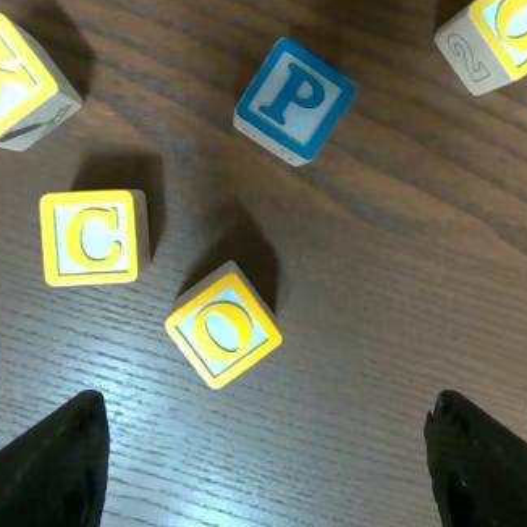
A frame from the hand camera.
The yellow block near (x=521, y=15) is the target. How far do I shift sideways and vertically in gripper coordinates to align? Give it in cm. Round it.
Right 9 centimeters, up 6 centimeters

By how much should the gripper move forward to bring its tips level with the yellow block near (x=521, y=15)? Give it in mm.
118 millimeters

